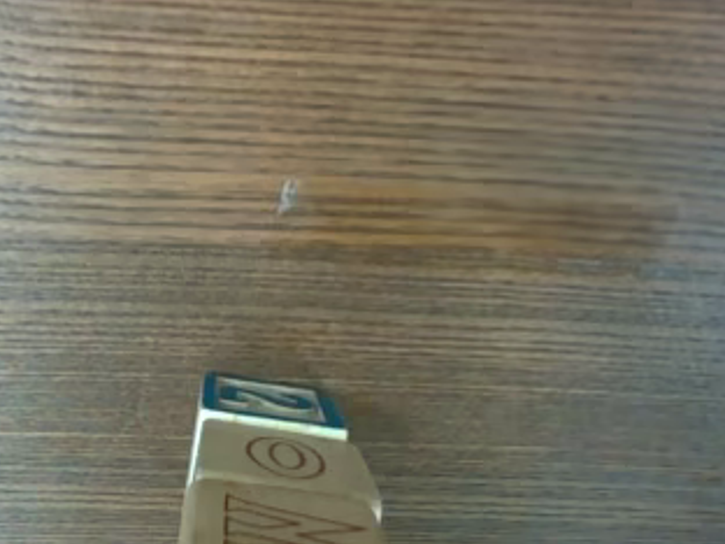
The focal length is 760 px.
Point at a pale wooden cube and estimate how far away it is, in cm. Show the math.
Location: (256, 454)
Edges: (192, 449), (373, 481)
Size in the image = sqrt((373 - 192)^2 + (481 - 449)^2) = 184 px
Physical size: about 3.2 cm
Depth = focal length * physical size / size in the image = 760 * 3.2 / 184 = 13.2 cm
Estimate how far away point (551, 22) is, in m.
0.158
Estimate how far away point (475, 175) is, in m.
0.165
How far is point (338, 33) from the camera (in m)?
0.157
